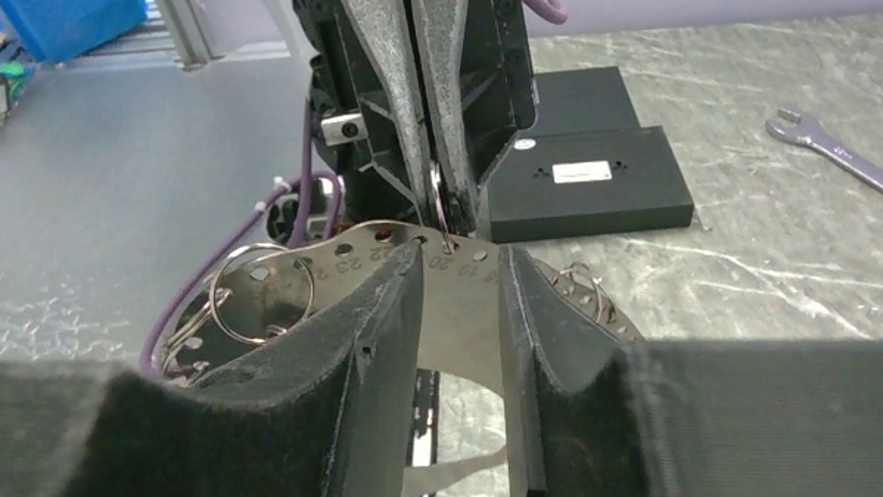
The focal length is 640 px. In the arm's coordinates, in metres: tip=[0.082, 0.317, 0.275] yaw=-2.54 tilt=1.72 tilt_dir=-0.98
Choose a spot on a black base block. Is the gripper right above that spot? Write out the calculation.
Black base block: at (587, 176)
Where the gripper would land: (465, 292)
Error right in the picture ≈ 0.073 m
Error up in the picture ≈ 0.297 m
Picture right, in the arm's axes = (cos(yaw), sin(yaw)) = (cos(-2.54), sin(-2.54)) = (-0.824, -0.566)
Picture up, in the arm's axes = (-sin(yaw), cos(yaw)) = (0.566, -0.824)
Move = error right × picture right + error up × picture up = 0.073 × (-0.824, -0.566) + 0.297 × (0.566, -0.824) = (0.108, -0.286) m
Target = tip + move = (0.082, 0.317) + (0.108, -0.286) = (0.190, 0.031) m
Distance to move = √(0.108² + (-0.286)²) = 0.306 m
Lined up (within 0.02 m)? 0.306 ≥ 0.02, so no
